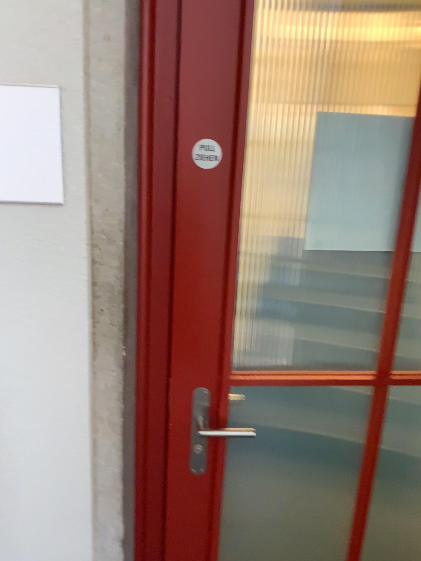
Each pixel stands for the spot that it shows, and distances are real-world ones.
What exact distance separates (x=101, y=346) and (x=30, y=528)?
50 centimetres

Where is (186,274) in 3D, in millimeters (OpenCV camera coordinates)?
(-51, -1, 1016)

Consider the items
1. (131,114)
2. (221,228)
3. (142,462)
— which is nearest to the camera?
(131,114)

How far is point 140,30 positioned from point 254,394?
810 millimetres

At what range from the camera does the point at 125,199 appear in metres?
0.88

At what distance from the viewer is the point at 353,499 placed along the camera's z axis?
1201 mm

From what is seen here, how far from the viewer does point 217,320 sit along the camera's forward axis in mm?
1046

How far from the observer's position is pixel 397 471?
45.4 inches

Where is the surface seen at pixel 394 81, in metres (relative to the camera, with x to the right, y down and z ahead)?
(0.39, -0.40, 0.97)

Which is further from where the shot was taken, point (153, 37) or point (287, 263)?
point (287, 263)

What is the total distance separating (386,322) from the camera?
42.7 inches

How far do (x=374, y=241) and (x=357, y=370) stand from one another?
1.03 feet

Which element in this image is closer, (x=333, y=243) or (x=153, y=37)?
(x=153, y=37)

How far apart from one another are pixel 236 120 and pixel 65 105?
328 mm

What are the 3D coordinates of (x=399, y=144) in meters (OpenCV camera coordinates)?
(0.41, -0.28, 1.01)

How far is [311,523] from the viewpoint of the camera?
48.5 inches

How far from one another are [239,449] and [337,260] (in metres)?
0.52

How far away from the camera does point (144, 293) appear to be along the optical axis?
103cm

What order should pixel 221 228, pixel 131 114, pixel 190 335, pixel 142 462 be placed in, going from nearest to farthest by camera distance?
pixel 131 114 → pixel 221 228 → pixel 190 335 → pixel 142 462

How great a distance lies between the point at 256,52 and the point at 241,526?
1109mm

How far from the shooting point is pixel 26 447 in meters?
1.03

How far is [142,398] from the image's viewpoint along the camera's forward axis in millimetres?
1097

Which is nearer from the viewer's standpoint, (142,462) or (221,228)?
(221,228)
